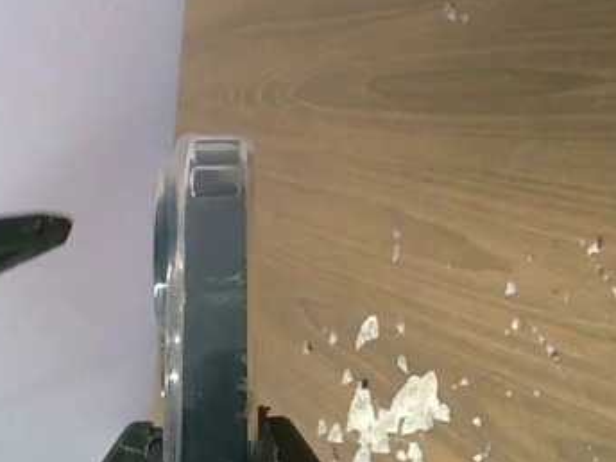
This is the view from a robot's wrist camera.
I want to know how far pixel <70, 459> is from the camera. Use m. roughly 0.827 m
Tell me how far into the scene pixel <11, 97> sits, measured from the camera. Use m. roughly 0.729 m
What's the range from the camera to pixel <88, 156>? Use m. roughly 0.778 m
I want to know how far pixel <228, 40> is from the camera. Use m. roughly 0.622 m
Taking 0.06 m as the threshold, is pixel <205, 213> beyond it from the camera? (Y/N) Y
camera to pixel <56, 111> distance pls
Use m. roughly 0.754 m
From the camera, how far is pixel <178, 203>? Use m. roughly 0.088 m
